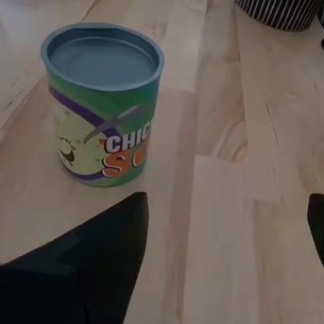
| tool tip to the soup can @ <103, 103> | 91 mm |
